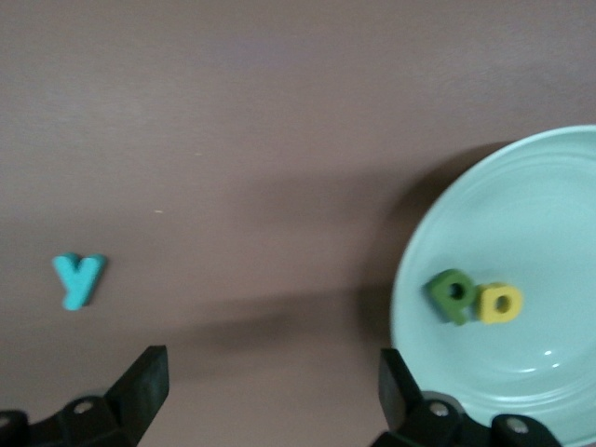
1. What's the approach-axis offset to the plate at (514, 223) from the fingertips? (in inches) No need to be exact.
It's 2in.
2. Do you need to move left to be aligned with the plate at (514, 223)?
No
